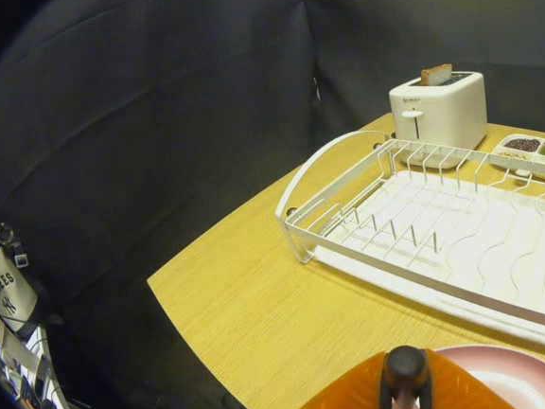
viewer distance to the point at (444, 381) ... 9 centimeters
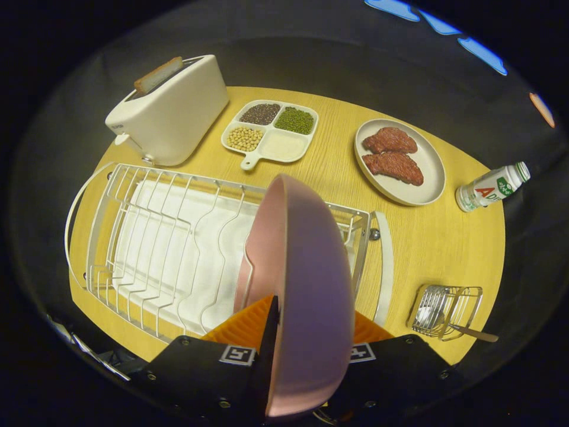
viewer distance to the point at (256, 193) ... 29 centimeters
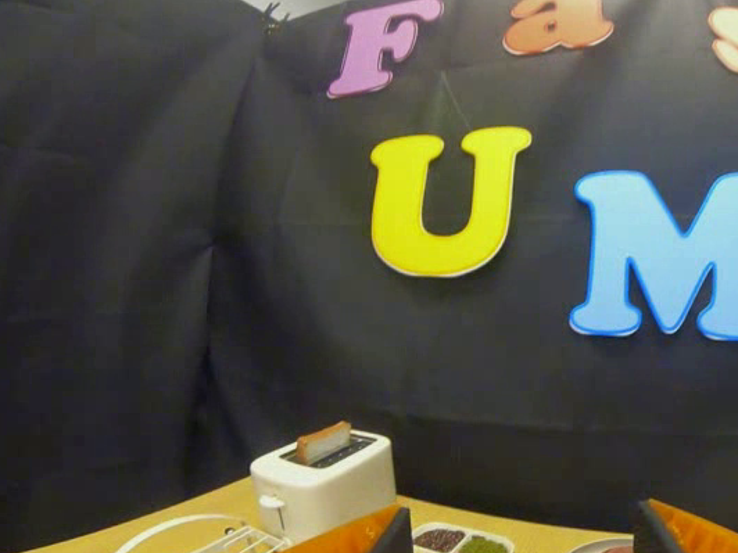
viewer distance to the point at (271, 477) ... 50 centimeters
